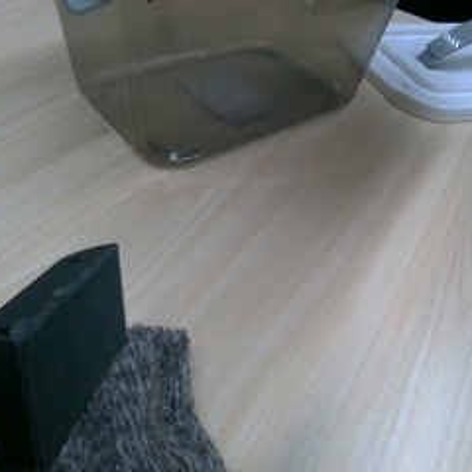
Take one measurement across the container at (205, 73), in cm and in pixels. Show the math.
Actual size ≈ 20.6 cm
Edge pixels: (79, 82), (358, 82)
Size in the image = 358 − 79 = 279 px
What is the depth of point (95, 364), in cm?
8.1
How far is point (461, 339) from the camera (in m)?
0.22
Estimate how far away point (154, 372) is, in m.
0.16
